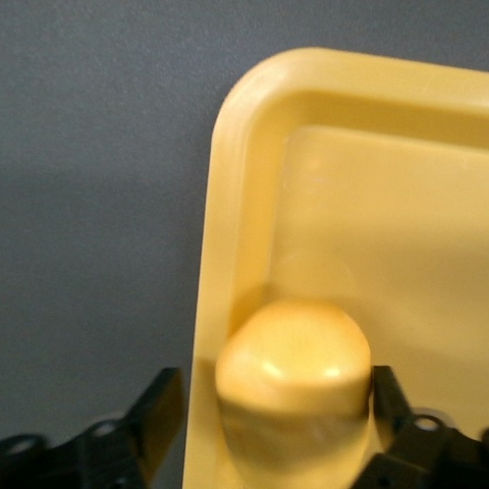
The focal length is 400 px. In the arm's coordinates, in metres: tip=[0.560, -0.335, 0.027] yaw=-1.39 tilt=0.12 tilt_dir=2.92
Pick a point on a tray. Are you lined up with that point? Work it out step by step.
Tray: pixel (440, 201)
Where the gripper would land: (277, 398)
Error right in the image ≈ 0.070 m
Error up in the image ≈ 0.079 m
Image right, in the arm's axes = (cos(yaw), sin(yaw)) = (cos(-1.39), sin(-1.39)) = (0.180, -0.984)
Image up, in the arm's axes = (-sin(yaw), cos(yaw)) = (0.984, 0.180)
Move = error right * image right + error up * image up = 0.070 * (0.180, -0.984) + 0.079 * (0.984, 0.180) = (0.090, -0.055) m
Target = tip + move = (0.560, -0.335) + (0.090, -0.055) = (0.650, -0.390) m
Distance to move = sqrt(0.090^2 + (-0.055)^2) = 0.105 m
Lined up (within 0.02 m)? 0.105 >= 0.02, so no
